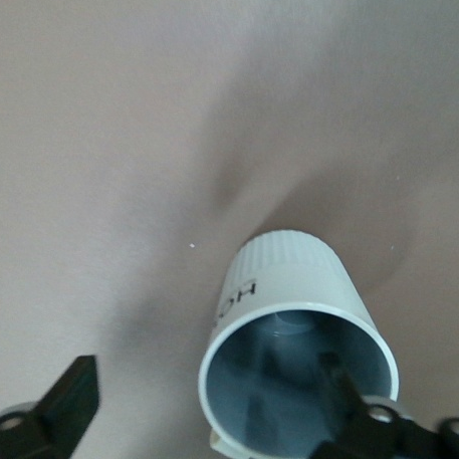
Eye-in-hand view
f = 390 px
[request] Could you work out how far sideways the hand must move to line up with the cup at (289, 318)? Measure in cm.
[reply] Something like 4.3cm to the right.
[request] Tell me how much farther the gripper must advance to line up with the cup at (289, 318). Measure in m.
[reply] 0.068m along the approach axis.
